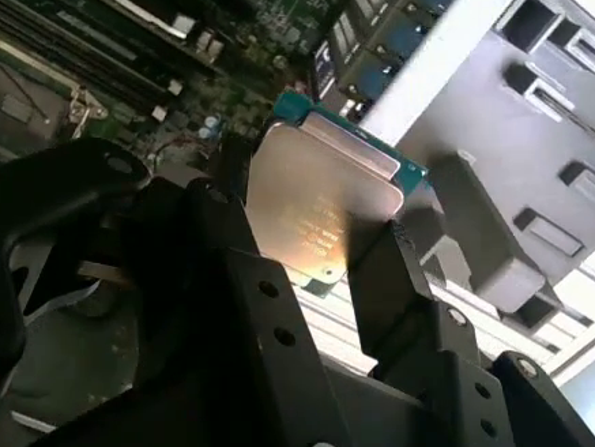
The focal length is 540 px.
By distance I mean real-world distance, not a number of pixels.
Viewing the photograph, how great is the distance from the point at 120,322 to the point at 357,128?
30.8 cm

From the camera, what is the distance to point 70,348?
35.5 cm

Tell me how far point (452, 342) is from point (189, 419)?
0.06 meters

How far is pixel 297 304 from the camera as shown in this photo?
0.09 meters

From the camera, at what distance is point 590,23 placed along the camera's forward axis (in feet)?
1.15

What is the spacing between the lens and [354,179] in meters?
0.14

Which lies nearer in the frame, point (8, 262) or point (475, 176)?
point (8, 262)

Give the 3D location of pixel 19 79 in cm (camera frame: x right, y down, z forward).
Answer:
(-17.8, -9.2, 34.1)

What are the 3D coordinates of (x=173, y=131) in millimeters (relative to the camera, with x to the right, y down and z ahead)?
(-83, -62, 362)

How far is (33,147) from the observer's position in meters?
0.37

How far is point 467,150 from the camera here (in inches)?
15.36

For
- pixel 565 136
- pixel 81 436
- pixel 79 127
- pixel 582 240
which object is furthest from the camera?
pixel 582 240

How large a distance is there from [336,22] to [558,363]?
1.286 feet

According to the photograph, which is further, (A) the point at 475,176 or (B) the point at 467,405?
(A) the point at 475,176

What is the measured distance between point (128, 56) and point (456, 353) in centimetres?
29.4

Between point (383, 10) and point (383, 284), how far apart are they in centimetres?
14.7

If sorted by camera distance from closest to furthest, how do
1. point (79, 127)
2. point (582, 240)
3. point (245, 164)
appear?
point (245, 164) < point (79, 127) < point (582, 240)

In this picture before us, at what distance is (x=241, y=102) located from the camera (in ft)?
1.16

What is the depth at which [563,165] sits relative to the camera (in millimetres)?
396

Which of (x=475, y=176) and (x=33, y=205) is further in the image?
(x=475, y=176)

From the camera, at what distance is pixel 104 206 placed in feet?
0.32

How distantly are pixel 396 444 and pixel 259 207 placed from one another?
78 mm

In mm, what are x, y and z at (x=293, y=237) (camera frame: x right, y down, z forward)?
(-1, 4, 149)
